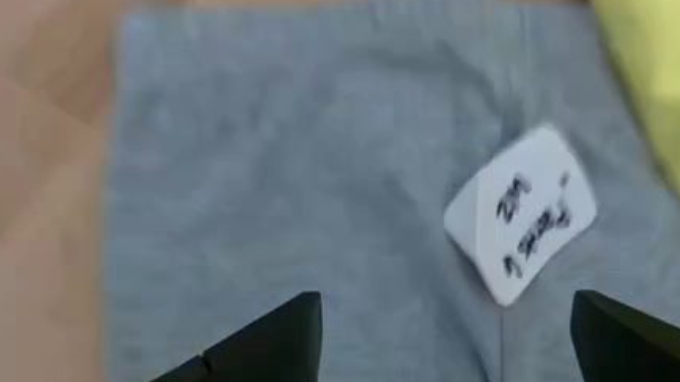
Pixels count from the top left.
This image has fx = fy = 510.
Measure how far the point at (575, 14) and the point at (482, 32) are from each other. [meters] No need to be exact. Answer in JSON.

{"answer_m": 0.03}

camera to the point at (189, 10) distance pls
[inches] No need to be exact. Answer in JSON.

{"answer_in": 6}

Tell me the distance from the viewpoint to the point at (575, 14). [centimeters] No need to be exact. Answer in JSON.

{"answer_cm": 16}

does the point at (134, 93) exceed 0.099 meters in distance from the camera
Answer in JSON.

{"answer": true}

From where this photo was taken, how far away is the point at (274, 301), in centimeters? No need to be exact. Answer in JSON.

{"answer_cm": 14}

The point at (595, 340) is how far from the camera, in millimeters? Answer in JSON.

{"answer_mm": 89}

